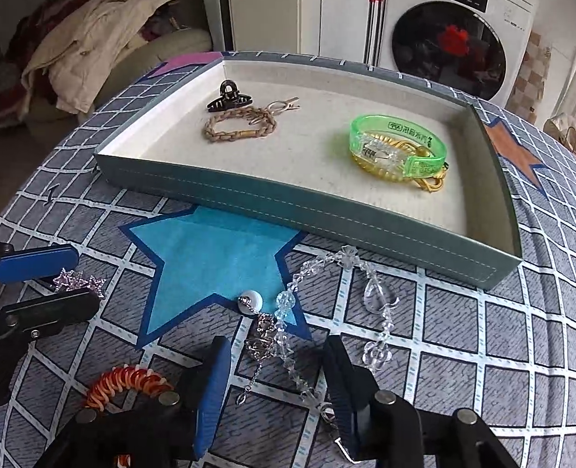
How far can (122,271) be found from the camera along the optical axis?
0.150m

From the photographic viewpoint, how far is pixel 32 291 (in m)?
0.138

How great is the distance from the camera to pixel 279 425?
0.102 m

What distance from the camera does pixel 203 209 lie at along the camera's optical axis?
179mm

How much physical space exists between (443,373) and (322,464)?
0.240 ft

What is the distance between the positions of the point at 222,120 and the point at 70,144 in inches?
8.06

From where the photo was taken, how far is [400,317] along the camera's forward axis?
134 mm

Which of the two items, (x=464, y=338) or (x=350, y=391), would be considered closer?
(x=350, y=391)

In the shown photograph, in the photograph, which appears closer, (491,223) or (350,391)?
(350,391)

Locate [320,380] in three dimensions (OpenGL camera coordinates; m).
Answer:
(0.015, -0.065, -0.115)

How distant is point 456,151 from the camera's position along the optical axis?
22.8 centimetres

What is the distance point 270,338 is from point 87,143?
0.988ft

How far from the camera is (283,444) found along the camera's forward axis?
0.096 meters

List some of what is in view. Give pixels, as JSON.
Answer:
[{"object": "clear crystal bead chain", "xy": [330, 308]}]

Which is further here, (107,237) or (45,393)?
(107,237)

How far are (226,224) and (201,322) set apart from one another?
63mm

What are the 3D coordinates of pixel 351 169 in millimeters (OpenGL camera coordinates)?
(45, 47, -198)

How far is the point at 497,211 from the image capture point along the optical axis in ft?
0.511
